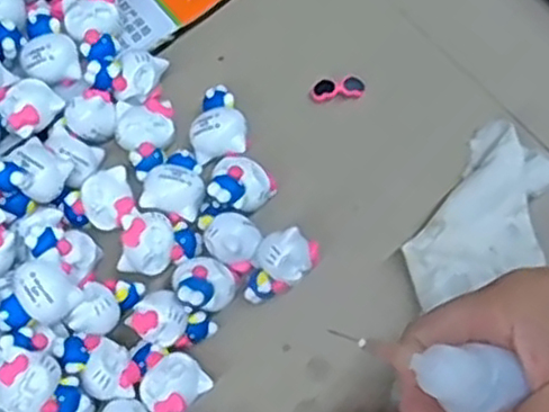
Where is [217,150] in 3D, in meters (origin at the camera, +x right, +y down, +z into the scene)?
(-0.025, -0.024, 0.339)

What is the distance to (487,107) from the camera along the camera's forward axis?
0.36 metres

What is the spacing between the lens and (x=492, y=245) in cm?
32.7

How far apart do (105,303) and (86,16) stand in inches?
5.01

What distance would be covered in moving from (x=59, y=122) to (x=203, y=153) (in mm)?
64

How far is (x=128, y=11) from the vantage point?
14.29 inches

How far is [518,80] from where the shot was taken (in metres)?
0.36

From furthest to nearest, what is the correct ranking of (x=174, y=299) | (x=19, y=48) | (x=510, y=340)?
(x=19, y=48) → (x=174, y=299) → (x=510, y=340)

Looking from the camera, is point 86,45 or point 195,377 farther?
point 86,45

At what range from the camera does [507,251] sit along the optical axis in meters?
0.33

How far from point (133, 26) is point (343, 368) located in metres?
0.18

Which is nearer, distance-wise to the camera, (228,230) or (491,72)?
(228,230)

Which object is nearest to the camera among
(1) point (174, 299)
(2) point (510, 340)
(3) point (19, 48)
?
(2) point (510, 340)

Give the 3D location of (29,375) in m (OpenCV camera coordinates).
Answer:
(-0.089, 0.062, 0.282)

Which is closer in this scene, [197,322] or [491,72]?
[197,322]

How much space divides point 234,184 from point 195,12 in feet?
0.30

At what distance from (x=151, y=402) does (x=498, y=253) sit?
0.15 m

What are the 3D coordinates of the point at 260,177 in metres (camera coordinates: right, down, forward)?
(-0.006, -0.012, 0.330)

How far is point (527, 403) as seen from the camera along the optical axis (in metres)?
0.24

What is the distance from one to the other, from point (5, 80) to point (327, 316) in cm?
16.7

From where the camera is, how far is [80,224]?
1.087ft

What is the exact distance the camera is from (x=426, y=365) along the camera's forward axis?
9.39 inches

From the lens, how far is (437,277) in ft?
1.03
